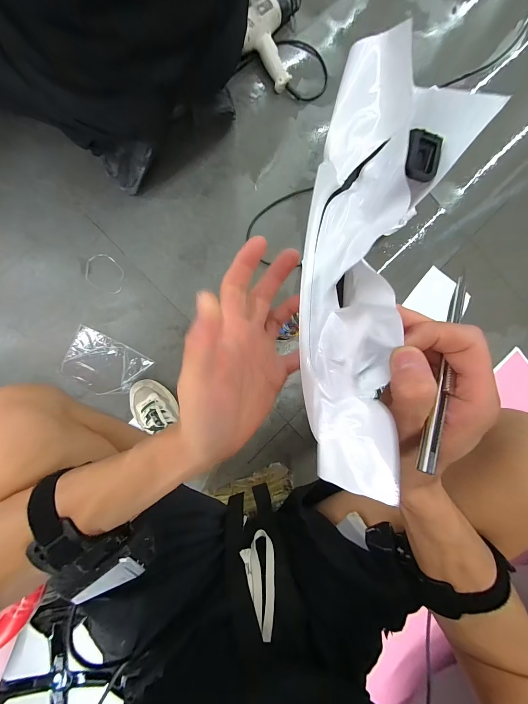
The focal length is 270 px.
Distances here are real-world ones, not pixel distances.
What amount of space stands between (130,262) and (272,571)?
760mm

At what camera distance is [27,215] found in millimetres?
691

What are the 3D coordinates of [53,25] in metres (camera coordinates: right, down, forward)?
(-0.271, -0.422, 0.346)

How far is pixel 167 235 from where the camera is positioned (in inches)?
29.46

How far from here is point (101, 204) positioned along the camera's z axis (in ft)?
2.26

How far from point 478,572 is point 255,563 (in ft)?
0.89

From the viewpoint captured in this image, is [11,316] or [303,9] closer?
[11,316]

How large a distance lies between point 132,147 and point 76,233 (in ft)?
0.96

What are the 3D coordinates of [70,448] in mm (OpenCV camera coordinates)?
(-197, 99, 274)

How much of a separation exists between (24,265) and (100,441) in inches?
25.91

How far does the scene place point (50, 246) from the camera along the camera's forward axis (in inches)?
27.77

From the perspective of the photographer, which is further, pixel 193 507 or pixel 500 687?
pixel 193 507

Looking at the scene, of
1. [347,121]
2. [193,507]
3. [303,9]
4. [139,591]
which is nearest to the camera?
[347,121]

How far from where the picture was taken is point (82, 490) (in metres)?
0.21

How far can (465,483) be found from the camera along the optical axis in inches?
11.44

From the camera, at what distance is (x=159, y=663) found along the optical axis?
33.8 cm

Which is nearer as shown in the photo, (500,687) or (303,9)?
(500,687)

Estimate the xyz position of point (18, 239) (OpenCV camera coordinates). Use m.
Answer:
(-0.635, -0.293, 0.695)

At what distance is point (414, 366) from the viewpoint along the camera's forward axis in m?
0.16

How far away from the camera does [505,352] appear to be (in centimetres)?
84.5

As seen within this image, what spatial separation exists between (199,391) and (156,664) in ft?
1.38

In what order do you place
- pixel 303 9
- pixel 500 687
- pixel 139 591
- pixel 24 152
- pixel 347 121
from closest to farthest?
1. pixel 347 121
2. pixel 500 687
3. pixel 139 591
4. pixel 24 152
5. pixel 303 9

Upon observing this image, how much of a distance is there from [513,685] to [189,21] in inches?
34.00
